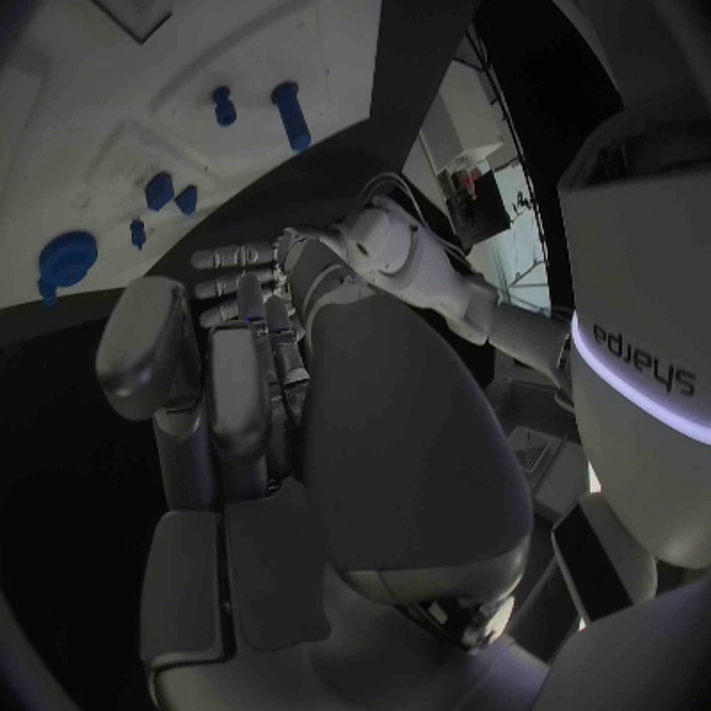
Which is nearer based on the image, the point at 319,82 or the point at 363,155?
the point at 319,82

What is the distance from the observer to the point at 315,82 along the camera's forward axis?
13.6cm

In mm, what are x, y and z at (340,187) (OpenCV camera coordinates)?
(-27, -257, 413)

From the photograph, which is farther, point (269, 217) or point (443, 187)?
point (443, 187)

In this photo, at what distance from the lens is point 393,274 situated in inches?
14.42

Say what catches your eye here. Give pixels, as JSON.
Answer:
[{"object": "board", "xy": [102, 103]}]

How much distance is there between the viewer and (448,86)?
42.72 inches

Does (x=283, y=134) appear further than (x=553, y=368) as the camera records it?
No

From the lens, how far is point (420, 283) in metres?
0.387

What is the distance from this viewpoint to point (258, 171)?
0.224 m

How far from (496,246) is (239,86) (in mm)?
3911

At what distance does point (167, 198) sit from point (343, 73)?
0.549 ft

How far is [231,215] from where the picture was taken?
28.9cm

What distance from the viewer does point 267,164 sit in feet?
0.719

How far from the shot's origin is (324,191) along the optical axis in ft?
1.280

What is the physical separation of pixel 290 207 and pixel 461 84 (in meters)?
1.692

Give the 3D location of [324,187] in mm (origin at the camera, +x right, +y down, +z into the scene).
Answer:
(-53, -233, 372)

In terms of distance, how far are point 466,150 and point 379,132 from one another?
4.498ft
